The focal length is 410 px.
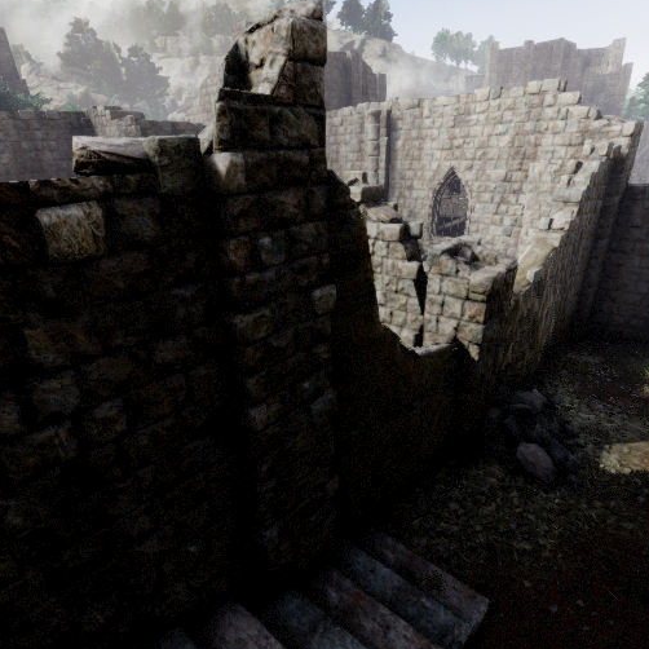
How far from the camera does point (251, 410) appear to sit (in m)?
4.43

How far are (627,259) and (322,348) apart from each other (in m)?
15.6

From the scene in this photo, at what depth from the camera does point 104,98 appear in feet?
245

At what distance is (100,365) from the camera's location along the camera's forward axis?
3.53 metres

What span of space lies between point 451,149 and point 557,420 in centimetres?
1228

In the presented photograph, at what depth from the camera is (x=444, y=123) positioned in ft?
58.5

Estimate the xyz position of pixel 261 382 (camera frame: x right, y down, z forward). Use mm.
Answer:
(-675, 628, 4458)

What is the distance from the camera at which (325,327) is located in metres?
5.02

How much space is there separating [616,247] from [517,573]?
13.6m

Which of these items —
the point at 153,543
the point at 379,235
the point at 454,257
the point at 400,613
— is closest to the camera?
the point at 153,543

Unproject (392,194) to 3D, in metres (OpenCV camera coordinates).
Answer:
(3.34, -6.34, 20.56)

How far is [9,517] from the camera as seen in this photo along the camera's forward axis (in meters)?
3.29

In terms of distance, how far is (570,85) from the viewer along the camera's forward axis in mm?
66184

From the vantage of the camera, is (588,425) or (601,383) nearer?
(588,425)

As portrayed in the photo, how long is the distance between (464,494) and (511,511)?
2.99 feet

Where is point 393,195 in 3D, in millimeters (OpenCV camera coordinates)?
(3402, -6269, 20526)

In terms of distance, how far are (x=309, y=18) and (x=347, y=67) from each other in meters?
31.4

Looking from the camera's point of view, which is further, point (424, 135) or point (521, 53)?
point (521, 53)

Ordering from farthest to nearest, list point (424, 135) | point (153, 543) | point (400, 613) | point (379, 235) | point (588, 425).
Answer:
1. point (424, 135)
2. point (588, 425)
3. point (379, 235)
4. point (400, 613)
5. point (153, 543)

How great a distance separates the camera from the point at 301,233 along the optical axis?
441 cm

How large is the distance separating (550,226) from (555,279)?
1.61m

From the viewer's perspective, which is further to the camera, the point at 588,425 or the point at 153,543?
the point at 588,425

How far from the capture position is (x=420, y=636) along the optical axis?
17.1ft
